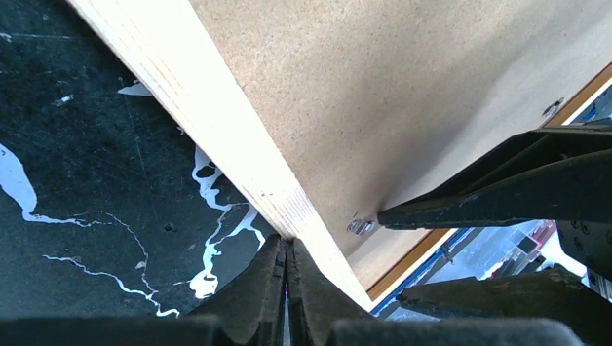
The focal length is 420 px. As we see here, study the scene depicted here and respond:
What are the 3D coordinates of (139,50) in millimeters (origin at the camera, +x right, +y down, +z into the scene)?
(-30, -22, 76)

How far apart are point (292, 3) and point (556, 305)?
0.497 feet

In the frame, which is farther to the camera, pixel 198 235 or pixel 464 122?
pixel 464 122

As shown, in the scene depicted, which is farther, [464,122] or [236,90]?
[464,122]

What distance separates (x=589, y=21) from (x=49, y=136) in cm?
25.8

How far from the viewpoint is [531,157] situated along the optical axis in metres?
0.17

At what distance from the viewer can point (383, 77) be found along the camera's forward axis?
0.450ft

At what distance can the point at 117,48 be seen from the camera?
0.07 meters

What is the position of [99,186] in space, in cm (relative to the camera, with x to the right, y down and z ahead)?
(-5.2, 0.3, 10.4)

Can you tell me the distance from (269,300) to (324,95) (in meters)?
0.06

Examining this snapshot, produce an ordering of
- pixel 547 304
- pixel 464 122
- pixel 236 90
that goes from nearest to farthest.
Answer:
pixel 236 90, pixel 547 304, pixel 464 122

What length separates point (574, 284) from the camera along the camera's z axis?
0.18 meters

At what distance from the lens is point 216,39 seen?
0.297ft

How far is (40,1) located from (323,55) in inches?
2.56

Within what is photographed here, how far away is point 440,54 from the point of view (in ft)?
0.49

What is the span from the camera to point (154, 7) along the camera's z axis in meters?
0.07

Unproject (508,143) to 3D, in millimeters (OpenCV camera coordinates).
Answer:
(88, -13, 187)

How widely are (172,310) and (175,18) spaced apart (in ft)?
0.40

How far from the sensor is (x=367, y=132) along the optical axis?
152 millimetres

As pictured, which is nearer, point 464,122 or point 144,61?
point 144,61

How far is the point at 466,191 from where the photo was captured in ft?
0.57

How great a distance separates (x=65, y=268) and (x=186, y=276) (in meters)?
0.05

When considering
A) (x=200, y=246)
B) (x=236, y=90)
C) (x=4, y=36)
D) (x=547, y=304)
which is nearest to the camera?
(x=4, y=36)
